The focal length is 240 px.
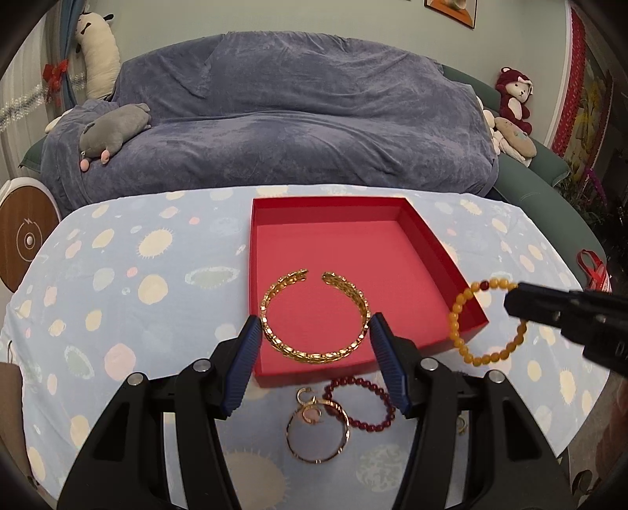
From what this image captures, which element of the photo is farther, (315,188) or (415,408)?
(315,188)

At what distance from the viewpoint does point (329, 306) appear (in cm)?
27.0

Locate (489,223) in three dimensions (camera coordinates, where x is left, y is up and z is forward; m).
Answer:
(-0.400, 0.073, 0.442)

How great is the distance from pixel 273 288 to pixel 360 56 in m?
1.506

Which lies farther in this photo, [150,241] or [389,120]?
[389,120]

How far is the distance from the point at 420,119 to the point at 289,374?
4.293ft

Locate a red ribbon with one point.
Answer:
(595, 269)

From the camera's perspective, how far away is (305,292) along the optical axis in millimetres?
282

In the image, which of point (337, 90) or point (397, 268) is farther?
point (337, 90)

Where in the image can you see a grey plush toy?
[114, 130]

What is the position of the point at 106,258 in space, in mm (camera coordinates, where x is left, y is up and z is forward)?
(336, -6, 284)

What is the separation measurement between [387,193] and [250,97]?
3.088ft

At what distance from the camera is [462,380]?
0.067m

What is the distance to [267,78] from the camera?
0.946 meters

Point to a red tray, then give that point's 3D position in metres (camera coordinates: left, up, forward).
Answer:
[416,232], at (-0.157, 0.035, 0.345)

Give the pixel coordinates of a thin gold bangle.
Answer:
(318, 459)

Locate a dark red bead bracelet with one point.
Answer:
(383,396)

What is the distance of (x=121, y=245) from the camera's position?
30.8cm

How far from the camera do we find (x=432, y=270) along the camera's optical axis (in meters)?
0.309

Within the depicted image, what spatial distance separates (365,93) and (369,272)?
113.6 centimetres

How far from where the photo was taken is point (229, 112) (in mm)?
995

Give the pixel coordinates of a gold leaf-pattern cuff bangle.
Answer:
[275,341]

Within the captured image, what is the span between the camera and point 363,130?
91.6 centimetres
